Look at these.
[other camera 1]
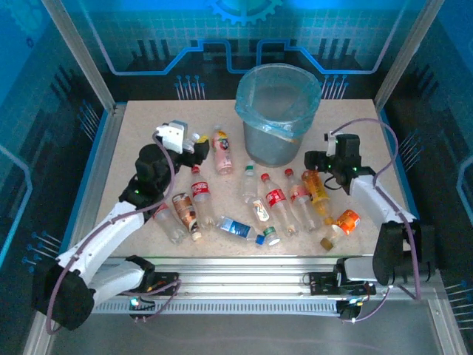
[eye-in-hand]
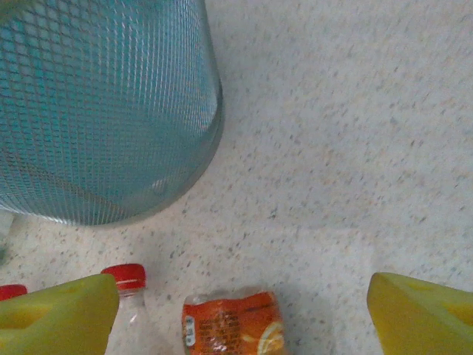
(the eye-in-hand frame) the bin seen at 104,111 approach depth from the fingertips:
62 mm
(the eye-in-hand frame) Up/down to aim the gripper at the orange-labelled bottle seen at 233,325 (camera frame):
down
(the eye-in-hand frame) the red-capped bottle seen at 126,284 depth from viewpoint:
189 mm
